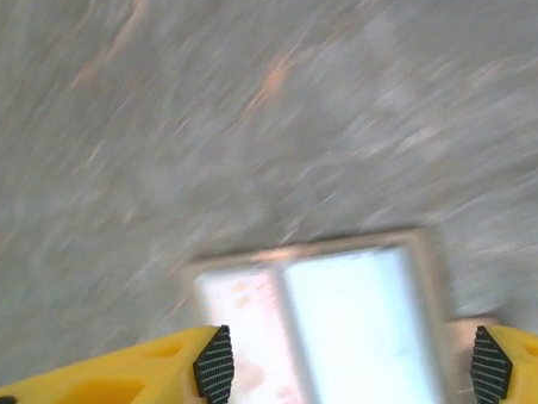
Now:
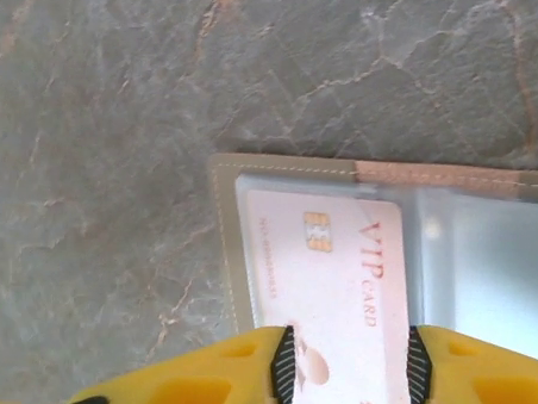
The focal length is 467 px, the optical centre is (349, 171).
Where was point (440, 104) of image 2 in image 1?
[391, 181]
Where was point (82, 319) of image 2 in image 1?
[110, 286]
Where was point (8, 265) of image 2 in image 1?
[46, 236]
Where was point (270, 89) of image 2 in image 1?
[291, 151]
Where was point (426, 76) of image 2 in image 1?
[385, 164]
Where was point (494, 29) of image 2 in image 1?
[423, 147]
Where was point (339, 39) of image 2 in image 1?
[338, 132]
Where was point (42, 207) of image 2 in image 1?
[91, 196]
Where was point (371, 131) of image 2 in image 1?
[350, 188]
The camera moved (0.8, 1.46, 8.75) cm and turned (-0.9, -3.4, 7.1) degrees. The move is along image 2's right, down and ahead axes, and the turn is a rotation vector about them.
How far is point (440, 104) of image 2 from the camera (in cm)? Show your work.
Same point in image 1: (391, 181)
Lens distortion: small
Corrected for the turn = (391, 181) rotated by (0.9, 3.4, -7.1) degrees = (420, 167)
Parallax in y = 167 - 104 = 63 px
Pixels from centre = 167 - 171 = -4 px
Depth = (focal length · move down - pixels from centre · move ahead) / parallax = (467 · 1.46 - (-4) · 8.75) / 63 = (681.82 - (-35)) / 63 = 716.82 / 63 = 11.4 cm
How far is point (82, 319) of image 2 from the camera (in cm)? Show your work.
Same point in image 1: (110, 286)
Lens distortion: small
Corrected for the turn = (110, 286) rotated by (0.9, 3.4, -7.1) degrees = (160, 301)
Parallax in x = 160 - 82 = 78 px
Pixels from centre = 160 - 349 = -189 px
Depth = (focal length · move right - pixels from centre · move ahead) / parallax = (467 · 0.8 - (-189) · 8.75) / 78 = (373.6 - (-1653.75)) / 78 = 2027.35 / 78 = 26.0 cm
